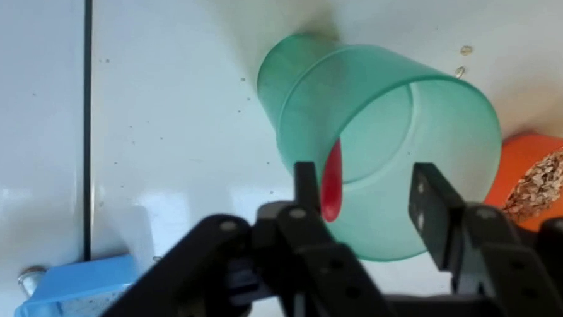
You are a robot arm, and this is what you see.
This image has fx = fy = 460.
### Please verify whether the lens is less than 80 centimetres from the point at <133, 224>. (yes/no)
Yes.

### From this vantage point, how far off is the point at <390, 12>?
Its depth is about 31.4 centimetres.

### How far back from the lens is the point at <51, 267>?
The depth is 32.0 centimetres.

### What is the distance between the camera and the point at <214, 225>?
Approximately 11.8 centimetres.

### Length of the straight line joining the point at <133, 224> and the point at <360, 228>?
They're about 17.3 centimetres apart.

